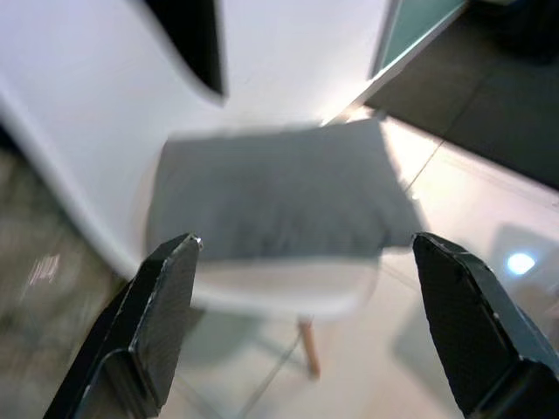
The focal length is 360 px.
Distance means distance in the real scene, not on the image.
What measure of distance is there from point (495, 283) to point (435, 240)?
2.4cm

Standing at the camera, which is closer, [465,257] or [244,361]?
[465,257]

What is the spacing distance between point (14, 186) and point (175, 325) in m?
0.380

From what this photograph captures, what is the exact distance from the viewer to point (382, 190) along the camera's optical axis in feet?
1.667

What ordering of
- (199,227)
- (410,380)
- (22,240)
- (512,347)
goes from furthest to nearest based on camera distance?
(410,380)
(199,227)
(22,240)
(512,347)

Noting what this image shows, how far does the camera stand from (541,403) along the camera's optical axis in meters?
0.066

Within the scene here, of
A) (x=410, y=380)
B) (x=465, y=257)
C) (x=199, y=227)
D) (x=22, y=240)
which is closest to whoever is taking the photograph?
(x=465, y=257)

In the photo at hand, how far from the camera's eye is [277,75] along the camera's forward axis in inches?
33.32

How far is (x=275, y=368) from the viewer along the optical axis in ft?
2.769

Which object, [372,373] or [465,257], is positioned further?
[372,373]

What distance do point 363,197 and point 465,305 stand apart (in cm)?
43.3

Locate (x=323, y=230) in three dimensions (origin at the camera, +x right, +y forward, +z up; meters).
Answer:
(0.061, 0.507, -0.029)

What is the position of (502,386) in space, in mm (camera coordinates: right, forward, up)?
(43, 69, -34)

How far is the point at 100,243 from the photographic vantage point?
425 millimetres

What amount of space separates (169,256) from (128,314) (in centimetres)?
1.9

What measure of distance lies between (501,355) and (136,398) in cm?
7.3

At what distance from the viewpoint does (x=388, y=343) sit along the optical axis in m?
0.878

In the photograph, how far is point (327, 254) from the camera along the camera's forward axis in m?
0.546

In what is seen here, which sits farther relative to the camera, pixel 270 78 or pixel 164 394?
pixel 270 78

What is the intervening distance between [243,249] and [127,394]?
455 mm

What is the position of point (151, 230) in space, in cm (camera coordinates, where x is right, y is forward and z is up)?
(-18.6, 51.2, -3.1)

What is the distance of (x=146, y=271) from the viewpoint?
0.082 metres

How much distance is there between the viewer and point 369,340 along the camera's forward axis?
0.881 meters
